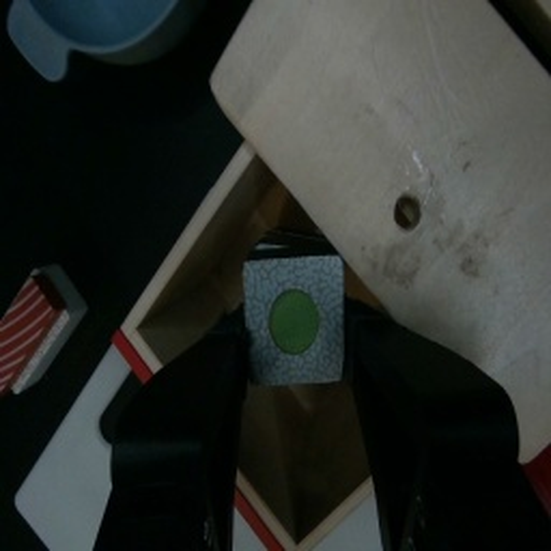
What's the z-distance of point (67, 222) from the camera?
26.5 centimeters

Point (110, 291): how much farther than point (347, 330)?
14.4 centimeters

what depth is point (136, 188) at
25.4 centimeters

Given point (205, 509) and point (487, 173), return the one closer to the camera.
point (205, 509)

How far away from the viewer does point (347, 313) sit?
12.5 centimeters

